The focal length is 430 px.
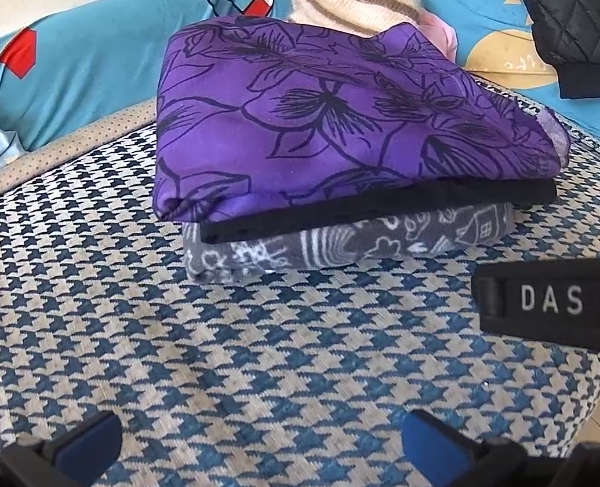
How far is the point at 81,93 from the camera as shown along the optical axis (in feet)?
1.519

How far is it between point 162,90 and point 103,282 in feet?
0.493

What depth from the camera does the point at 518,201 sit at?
26.3cm

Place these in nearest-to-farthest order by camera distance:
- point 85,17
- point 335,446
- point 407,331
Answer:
point 335,446 < point 407,331 < point 85,17

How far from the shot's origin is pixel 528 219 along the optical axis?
0.337 metres

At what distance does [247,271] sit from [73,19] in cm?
42.9

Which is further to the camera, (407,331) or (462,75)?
(462,75)

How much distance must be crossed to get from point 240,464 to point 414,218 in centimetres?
17.7

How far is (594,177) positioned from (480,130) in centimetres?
25.8

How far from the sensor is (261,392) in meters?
0.231

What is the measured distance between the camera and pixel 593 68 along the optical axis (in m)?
0.367

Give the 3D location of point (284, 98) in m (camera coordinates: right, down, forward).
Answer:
(-0.008, -0.090, 0.256)

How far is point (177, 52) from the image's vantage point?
0.307 m

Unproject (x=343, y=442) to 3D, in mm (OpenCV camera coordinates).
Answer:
(24, 103, 208)

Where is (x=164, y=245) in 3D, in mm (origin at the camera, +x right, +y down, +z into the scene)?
(-106, 0, 331)

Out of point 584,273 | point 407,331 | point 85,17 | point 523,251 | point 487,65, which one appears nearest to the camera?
point 584,273

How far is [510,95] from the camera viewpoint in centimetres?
51.5

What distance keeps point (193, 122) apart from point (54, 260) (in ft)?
0.586

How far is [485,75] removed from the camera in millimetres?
549

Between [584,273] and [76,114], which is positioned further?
[76,114]

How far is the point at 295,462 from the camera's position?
200 mm

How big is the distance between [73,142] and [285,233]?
34.1 cm
